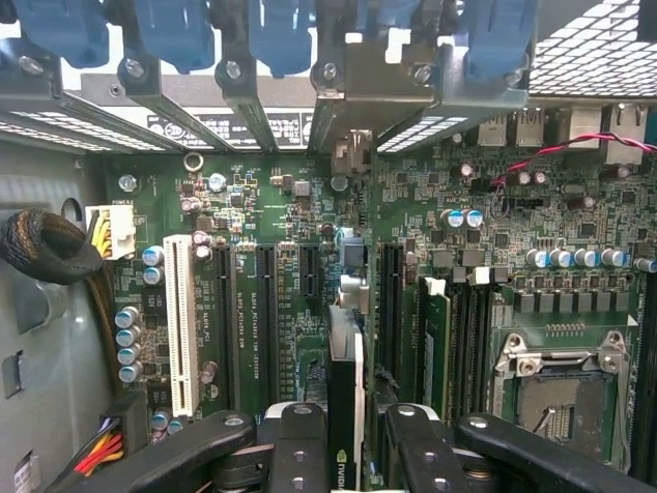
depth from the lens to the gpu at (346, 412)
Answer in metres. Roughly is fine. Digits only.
0.13
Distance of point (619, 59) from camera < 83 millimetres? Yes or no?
no
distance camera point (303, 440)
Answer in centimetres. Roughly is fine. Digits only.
9
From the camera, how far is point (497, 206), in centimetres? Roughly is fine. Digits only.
20
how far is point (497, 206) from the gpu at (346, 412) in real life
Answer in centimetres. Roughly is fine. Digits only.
13
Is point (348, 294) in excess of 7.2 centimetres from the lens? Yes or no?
yes
